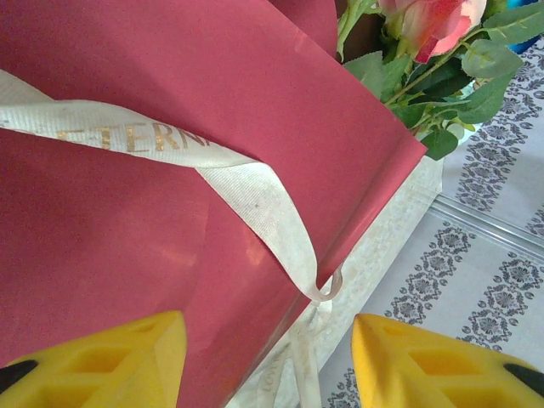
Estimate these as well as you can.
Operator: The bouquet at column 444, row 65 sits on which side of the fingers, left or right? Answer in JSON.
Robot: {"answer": "right"}
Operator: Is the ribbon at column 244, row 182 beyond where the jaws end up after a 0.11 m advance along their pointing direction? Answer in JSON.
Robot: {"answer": false}
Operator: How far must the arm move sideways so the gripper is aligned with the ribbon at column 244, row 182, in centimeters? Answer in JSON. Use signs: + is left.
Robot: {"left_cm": 1.1}
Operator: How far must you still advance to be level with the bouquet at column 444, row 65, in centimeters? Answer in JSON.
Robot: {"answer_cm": 21.7}
